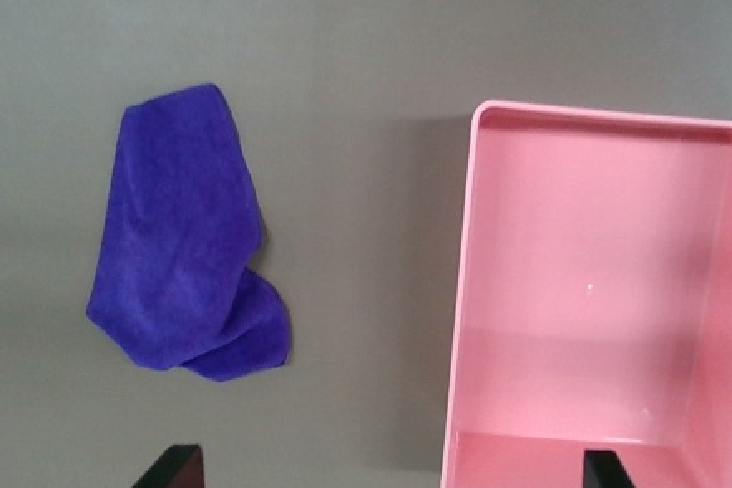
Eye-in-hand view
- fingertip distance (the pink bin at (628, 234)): 44.2 centimetres.
